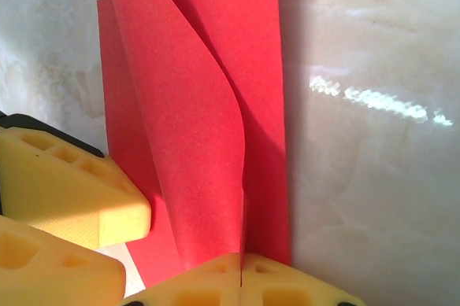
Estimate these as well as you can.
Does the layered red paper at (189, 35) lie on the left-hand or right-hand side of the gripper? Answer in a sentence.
Measured against the claw, the layered red paper at (189, 35) lies left.
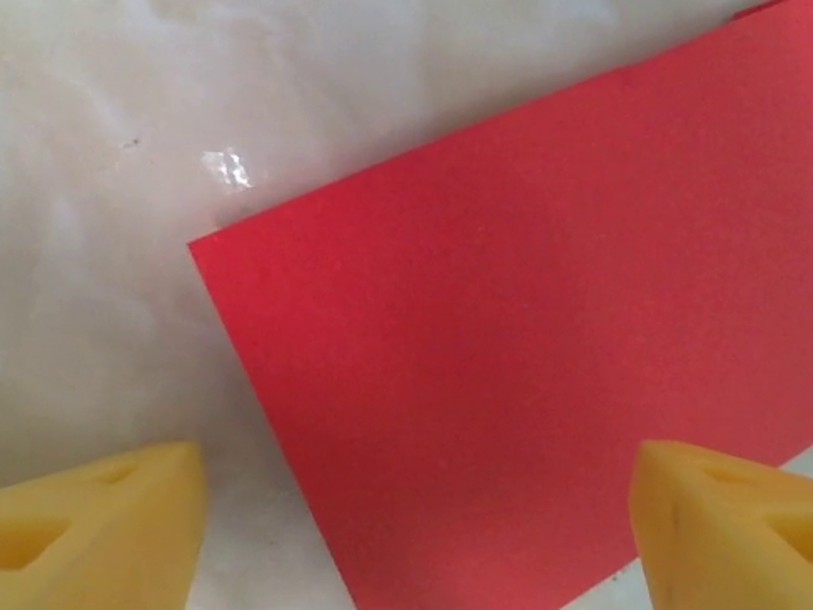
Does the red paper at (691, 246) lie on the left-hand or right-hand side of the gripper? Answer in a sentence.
Measured against the claw, the red paper at (691, 246) lies right.
